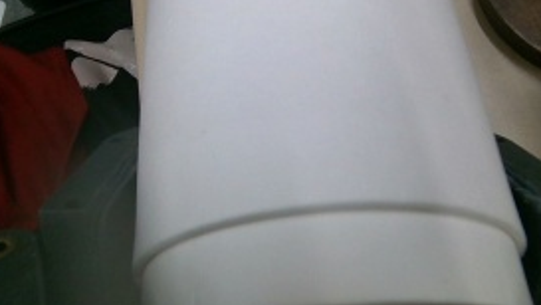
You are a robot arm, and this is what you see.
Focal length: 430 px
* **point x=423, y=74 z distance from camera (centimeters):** 6
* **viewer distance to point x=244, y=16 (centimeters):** 6
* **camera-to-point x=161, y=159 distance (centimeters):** 6
